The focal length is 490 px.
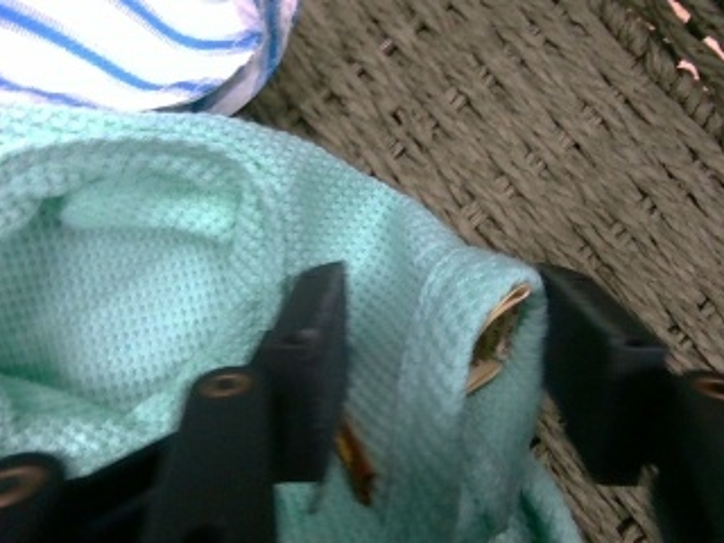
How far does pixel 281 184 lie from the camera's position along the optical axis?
94 millimetres

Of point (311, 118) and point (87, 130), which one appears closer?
point (87, 130)

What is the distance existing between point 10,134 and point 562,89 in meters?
0.115

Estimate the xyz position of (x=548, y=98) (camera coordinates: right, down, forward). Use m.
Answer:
(0.046, -0.043, 0.118)

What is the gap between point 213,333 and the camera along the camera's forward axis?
99 millimetres

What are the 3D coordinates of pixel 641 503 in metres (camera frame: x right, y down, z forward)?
(0.065, 0.054, 0.109)

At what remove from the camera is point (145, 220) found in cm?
9.7

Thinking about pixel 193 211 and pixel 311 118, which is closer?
pixel 193 211

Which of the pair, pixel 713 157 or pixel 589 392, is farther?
pixel 713 157

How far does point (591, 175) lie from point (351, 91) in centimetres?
6.3

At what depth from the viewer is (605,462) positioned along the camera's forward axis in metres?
0.068

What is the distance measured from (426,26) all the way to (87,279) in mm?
97

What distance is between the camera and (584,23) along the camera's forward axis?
11.8cm

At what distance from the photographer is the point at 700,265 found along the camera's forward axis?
0.111m

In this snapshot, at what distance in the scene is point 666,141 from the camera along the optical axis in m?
0.114

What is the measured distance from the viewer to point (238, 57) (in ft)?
0.380
